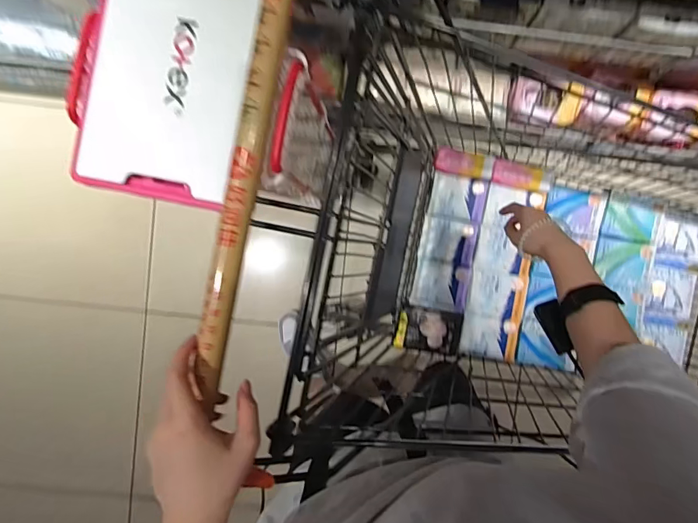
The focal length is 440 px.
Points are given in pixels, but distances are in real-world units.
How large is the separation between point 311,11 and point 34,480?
174.4 centimetres

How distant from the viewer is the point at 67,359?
1681 mm

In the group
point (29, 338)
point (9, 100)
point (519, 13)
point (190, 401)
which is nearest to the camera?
point (190, 401)

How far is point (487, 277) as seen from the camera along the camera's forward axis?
90.0cm

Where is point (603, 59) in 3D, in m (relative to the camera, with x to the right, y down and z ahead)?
(0.551, -0.436, 0.893)

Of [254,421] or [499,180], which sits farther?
[499,180]

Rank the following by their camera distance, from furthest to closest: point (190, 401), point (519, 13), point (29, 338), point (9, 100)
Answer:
point (29, 338), point (9, 100), point (519, 13), point (190, 401)

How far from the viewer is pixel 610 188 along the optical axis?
0.859m

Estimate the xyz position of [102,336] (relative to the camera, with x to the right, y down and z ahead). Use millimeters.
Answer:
(-889, 275, 1709)

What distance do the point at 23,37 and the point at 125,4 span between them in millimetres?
559

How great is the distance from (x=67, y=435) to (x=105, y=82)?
142.8 centimetres

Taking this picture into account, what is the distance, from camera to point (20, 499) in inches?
62.52

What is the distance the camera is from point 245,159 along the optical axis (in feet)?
1.254

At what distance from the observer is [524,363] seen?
0.873m

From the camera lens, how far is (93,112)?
2.455 ft

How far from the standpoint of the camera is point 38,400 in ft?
5.425

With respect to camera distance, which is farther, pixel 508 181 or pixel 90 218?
pixel 90 218

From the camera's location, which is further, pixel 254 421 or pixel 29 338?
pixel 29 338

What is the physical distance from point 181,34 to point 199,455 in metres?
0.636

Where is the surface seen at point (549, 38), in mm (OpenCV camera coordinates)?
(398, -439, 827)

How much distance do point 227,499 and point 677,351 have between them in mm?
911

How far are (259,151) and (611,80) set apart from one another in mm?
1024

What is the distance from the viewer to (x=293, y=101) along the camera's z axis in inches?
30.28
